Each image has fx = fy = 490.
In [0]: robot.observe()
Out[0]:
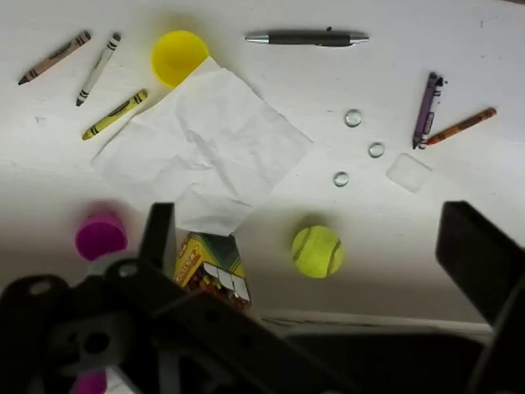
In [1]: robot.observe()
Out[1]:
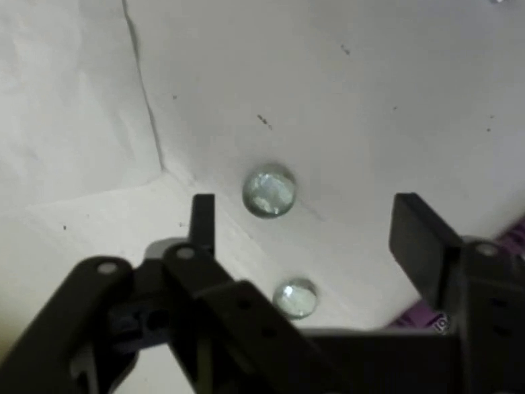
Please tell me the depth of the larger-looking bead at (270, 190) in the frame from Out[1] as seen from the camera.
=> 19.3 cm
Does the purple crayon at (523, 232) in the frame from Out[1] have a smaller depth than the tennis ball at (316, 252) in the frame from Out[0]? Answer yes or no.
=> yes
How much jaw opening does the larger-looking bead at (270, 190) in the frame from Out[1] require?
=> 2.2 cm
